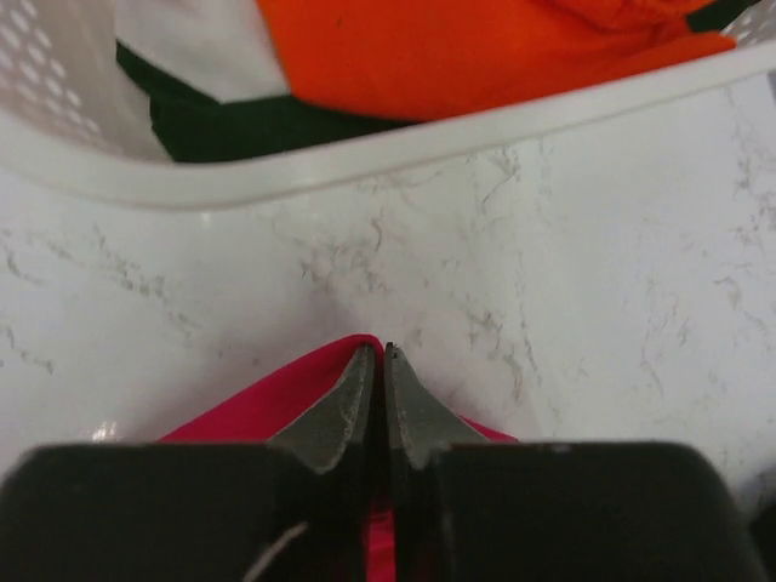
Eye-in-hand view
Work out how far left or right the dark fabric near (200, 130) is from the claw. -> left: 6.4 cm
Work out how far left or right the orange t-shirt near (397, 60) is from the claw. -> right: 0.7 cm
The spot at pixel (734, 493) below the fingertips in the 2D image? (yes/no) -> yes
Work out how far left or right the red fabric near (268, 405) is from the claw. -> left: 4.4 cm
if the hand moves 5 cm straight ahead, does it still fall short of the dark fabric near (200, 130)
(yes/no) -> yes
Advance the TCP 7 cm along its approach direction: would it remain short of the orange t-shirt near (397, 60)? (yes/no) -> yes
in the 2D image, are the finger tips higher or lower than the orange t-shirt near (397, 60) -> lower
